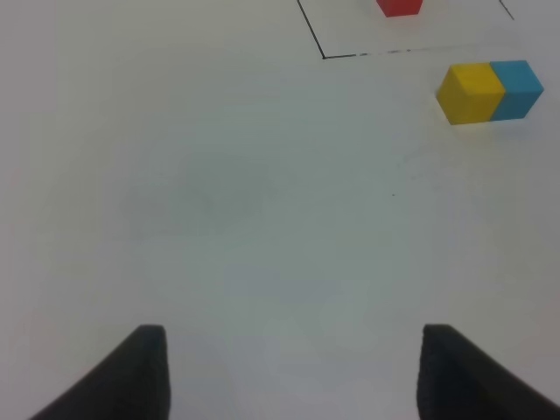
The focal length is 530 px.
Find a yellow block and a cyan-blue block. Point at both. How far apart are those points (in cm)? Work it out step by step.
Yellow block: at (471, 92), depth ≈ 46.0 cm
Cyan-blue block: at (523, 87), depth ≈ 46.7 cm
Offset across the image ≈ 4.8 cm
Depth offset = 46.7 − 46.0 = 0.7 cm
Straight-line distance = √(offset across the image² + depth offset²) = √(4.8² + 0.7²) = 4.9 cm
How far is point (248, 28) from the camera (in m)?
0.54
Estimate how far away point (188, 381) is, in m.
0.33
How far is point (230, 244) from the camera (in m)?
0.39
